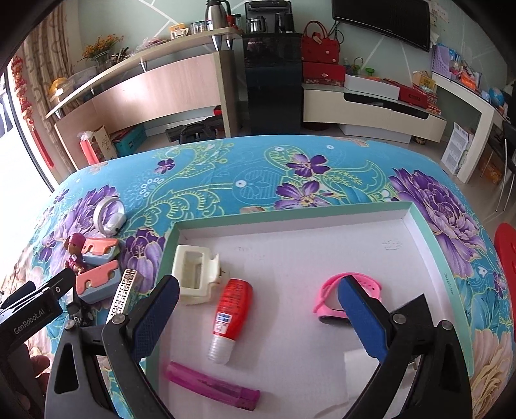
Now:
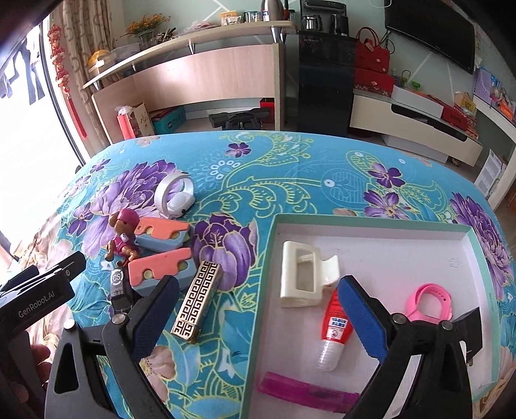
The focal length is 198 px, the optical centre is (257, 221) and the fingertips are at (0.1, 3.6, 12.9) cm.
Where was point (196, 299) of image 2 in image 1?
[120, 301]
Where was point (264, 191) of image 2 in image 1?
[180, 202]
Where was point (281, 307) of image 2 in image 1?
[184, 305]
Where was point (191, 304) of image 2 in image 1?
[116, 305]
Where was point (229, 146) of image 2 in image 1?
[158, 164]
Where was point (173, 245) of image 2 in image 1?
[106, 259]
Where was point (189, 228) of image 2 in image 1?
[118, 243]
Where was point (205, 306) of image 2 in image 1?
[126, 307]
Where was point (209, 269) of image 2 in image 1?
[129, 276]
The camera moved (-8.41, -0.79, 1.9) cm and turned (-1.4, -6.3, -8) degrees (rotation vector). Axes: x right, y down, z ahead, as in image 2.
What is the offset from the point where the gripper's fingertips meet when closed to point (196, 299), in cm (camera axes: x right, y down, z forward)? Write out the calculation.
In image 1: (120, 301)
Lens distortion: too large to triangulate
Estimated depth ~ 16.1 cm
Right of the camera ~ -5.4 cm
Down from the camera ~ 7.0 cm
From the fingertips = (right, down, depth) - fingertips = (-5.4, 7.0, 16.1) - (0.1, 3.6, 12.9) = (-5.5, 3.4, 3.2) cm
If I closed now, would that point be between the fingertips? no
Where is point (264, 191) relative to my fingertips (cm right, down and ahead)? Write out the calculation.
In image 1: (180, 202)
Lens distortion: too large to triangulate
Estimated depth ~ 25.6 cm
Right of the camera = (x - centre x) * depth / focal length = (264 - 257) * 25.6 / 198 = 0.9 cm
Down from the camera = (y - centre y) * depth / focal length = (191 - 221) * 25.6 / 198 = -3.9 cm
From the fingertips = (right, down, depth) - fingertips = (0.9, -3.9, 25.6) - (0.1, 3.6, 12.9) = (0.8, -7.5, 12.7) cm
If I closed now, would that point be between the fingertips? no
